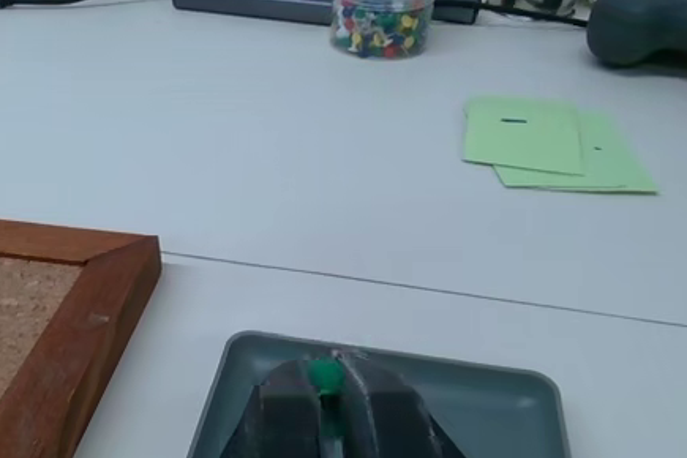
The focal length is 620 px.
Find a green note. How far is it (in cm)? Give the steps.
Location: (531, 135)
Edges: (466, 129), (578, 139)
Span in pixels = √((578 − 466)² + (139 − 129)²) = 112 px
Real span ≈ 5.3 cm
Distance from the camera = focal length × real span / span in pixels = 620 × 5.3 / 112 = 29.3 cm
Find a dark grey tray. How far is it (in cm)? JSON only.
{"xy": [499, 412], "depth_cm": 16.5}
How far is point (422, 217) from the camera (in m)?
0.247
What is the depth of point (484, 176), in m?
0.273
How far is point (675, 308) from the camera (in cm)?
20.7
